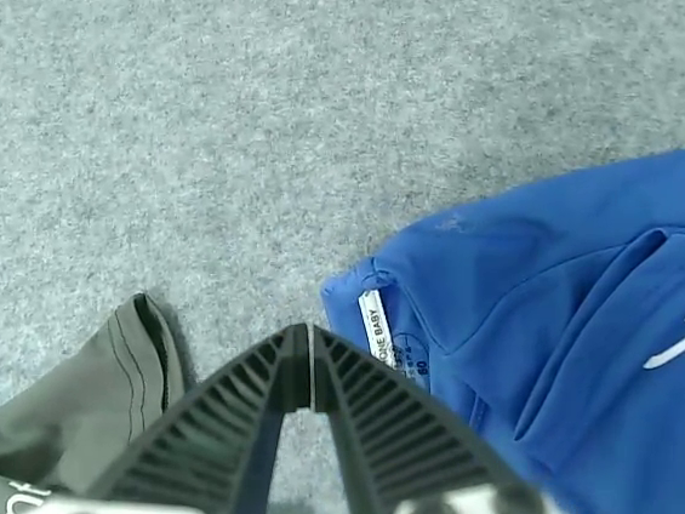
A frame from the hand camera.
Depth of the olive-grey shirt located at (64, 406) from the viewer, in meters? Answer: The depth is 0.263 meters.
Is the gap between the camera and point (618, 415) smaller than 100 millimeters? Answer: no
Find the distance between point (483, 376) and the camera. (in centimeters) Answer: About 21.4 centimeters.
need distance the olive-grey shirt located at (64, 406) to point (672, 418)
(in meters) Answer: Approximately 0.262 meters.
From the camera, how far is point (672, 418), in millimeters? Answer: Approximately 207 millimeters.
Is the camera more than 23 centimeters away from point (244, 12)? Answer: yes
